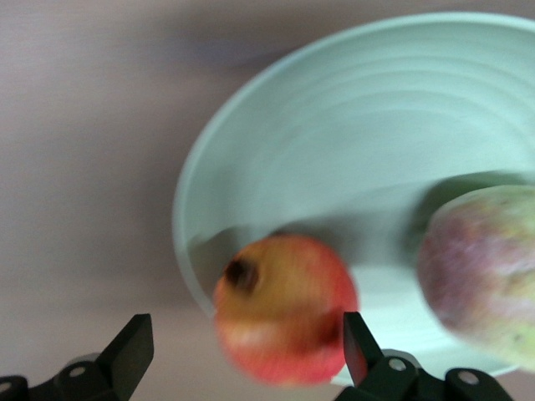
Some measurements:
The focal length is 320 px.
Before I do anything, I need to know how wide the fruit at [285, 292] is.
[A] 17.3 in [B] 9.3 in [C] 2.7 in [D] 5.0 in
=> C
Tell me the distance from the camera to the fruit at [285, 292].
[A] 5.7 in [B] 8.5 in [C] 3.8 in
=> A
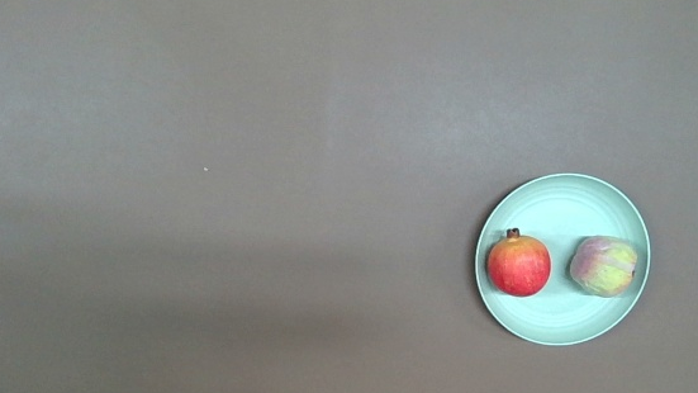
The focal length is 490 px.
Before I do anything, I need to know how wide the green plate is.
[A] 5.5 in [B] 8.8 in
=> B
Tell me the distance from the camera to the fruit at [518, 264].
[A] 23.0 in [B] 55.8 in [C] 35.8 in [D] 14.7 in
=> A
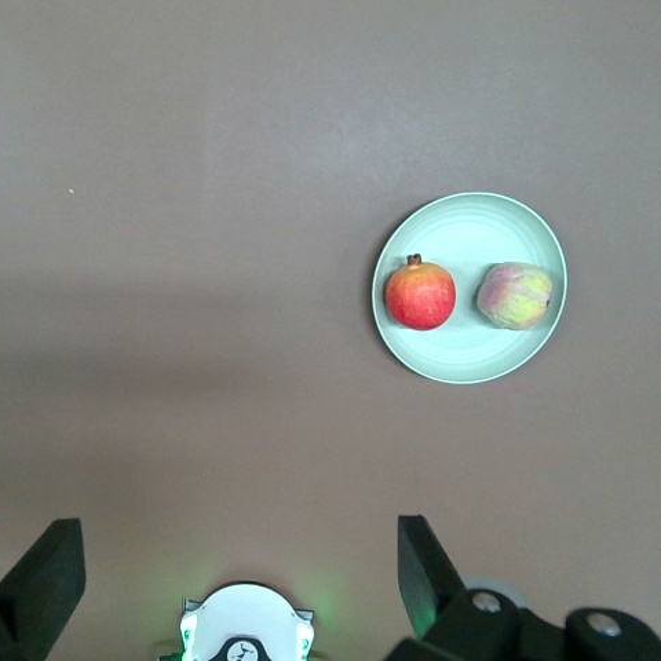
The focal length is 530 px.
Tell me the distance from the camera to the green plate.
[A] 49.0 in [B] 6.0 in [C] 12.1 in [D] 24.4 in
=> D
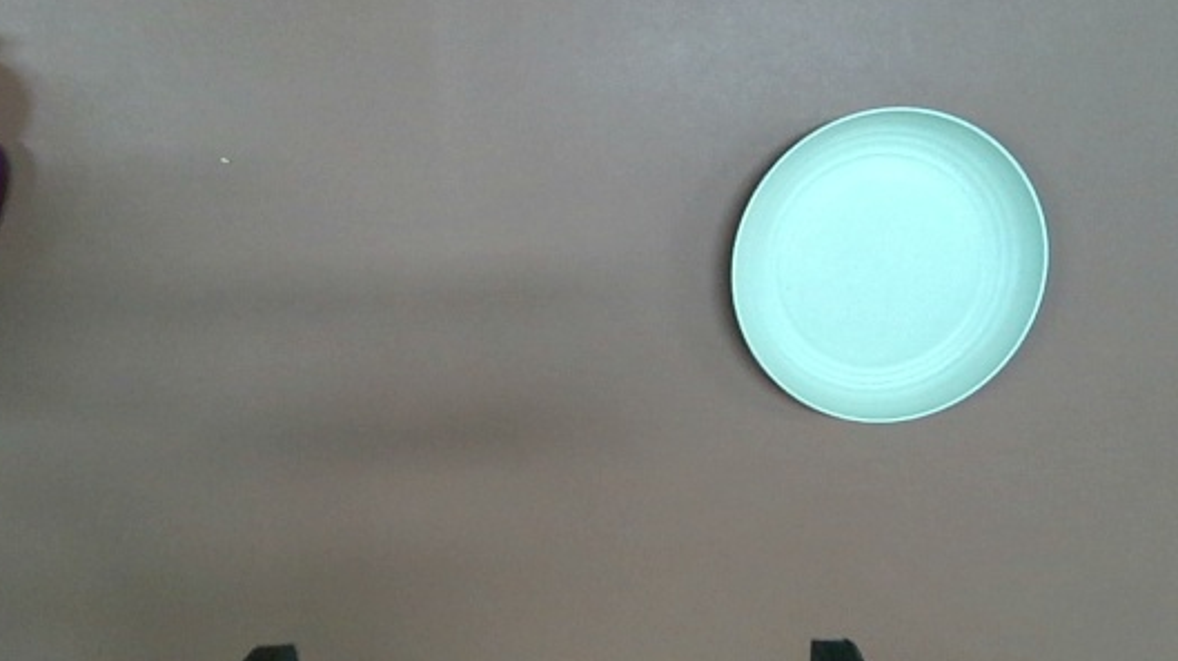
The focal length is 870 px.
Tell me the distance from the camera to the green plate.
[A] 5.9 in [B] 12.0 in [C] 2.9 in [D] 24.4 in
=> D
